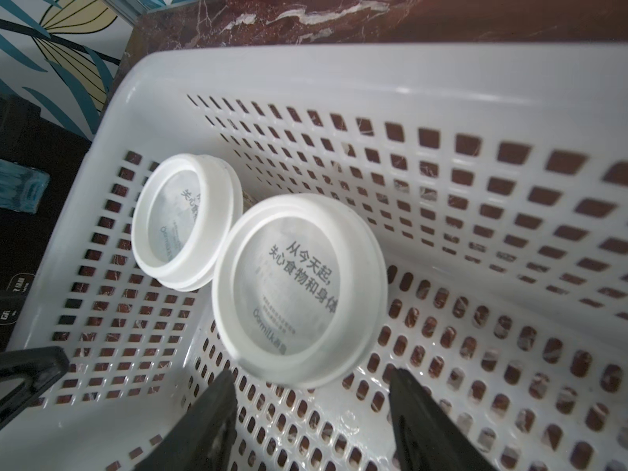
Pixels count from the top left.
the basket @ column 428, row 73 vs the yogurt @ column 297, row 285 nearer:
basket
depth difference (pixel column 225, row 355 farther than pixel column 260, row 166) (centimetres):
2.9
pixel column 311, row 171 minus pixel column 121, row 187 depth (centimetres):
-2.5
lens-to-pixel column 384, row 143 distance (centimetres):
9.2
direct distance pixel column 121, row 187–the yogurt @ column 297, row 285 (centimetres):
14.0
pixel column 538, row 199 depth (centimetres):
7.7
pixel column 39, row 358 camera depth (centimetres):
13.1
